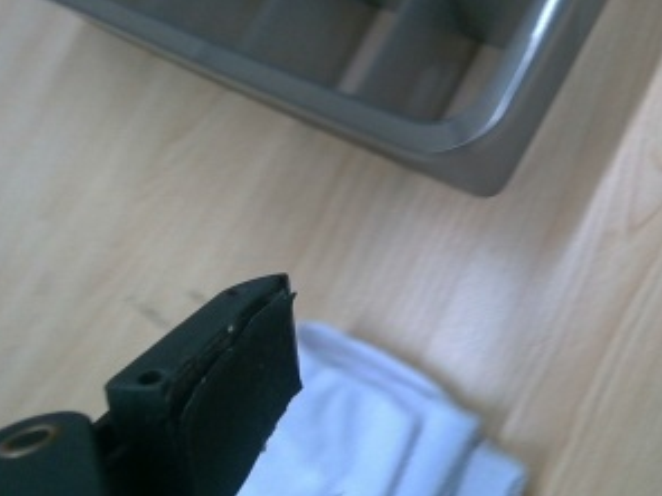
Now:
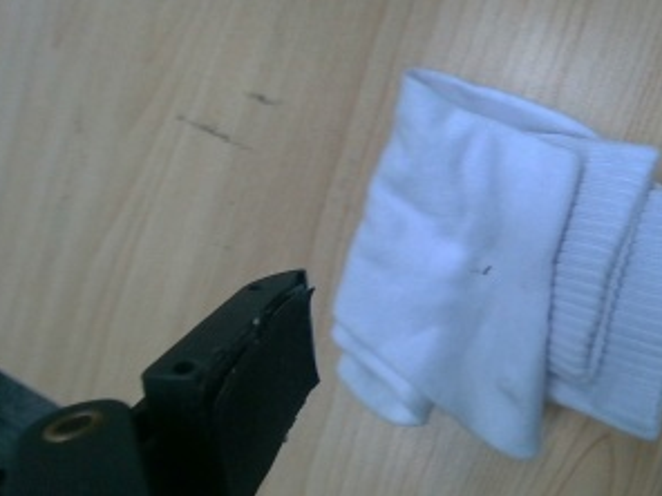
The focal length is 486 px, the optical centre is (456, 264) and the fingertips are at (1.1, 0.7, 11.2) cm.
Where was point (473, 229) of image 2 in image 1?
[330, 461]
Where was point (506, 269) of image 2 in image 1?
out of view
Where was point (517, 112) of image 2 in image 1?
[378, 368]
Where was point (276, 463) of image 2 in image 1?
out of view
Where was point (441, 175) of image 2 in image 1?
[309, 417]
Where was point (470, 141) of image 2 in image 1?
[332, 395]
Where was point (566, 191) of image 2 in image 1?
[403, 447]
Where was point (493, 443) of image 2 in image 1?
out of view
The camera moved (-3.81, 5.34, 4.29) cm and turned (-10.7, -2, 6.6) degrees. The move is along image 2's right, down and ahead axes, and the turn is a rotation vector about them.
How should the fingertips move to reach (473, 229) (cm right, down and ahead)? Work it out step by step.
Match in image 1: (330, 461)
Lens distortion: small
Corrected for the turn = (330, 461) rotated by (10.7, 2, -6.6) degrees = (371, 372)
Shift in y = 372 − 229 = 143 px
Pixels from centre = 372 − 264 = 108 px
Depth = (focal length × move down − pixels from centre × move ahead) / shift = (486 × 5.34 − 108 × 4.29) / 143 = (2595.24 − 463.32) / 143 = 2131.92 / 143 = 14.9 cm
Right of the camera = (x − centre x) × depth / focal length = (473 − 456) × 14.9 / 486 = 0.5 cm
Down from the camera = (y − centre y) × depth / focal length = (229 − 264) × 14.9 / 486 = -1.1 cm
Offset = (right, down, depth) − fingertips = (0.5, -1.1, 14.9) − (1.1, 0.7, 11.2) = (-0.6, -1.8, 3.7) cm
Is that point where the fingertips would close? no
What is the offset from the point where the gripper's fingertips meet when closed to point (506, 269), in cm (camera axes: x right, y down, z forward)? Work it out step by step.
Match in image 1: out of view, so can't triangulate
Estimated depth ≈ 14.6 cm
Right of the camera = (x − centre x) × depth / focal length = (506 − 456) × 14.6 / 486 = 1.5 cm
Down from the camera = (y − centre y) × depth / focal length = (269 − 264) × 14.6 / 486 = 0.2 cm
Offset = (right, down, depth) − fingertips = (1.5, 0.2, 14.6) − (1.1, 0.7, 11.2) = (0.4, -0.5, 3.4) cm
Is that point where the fingertips would close? no
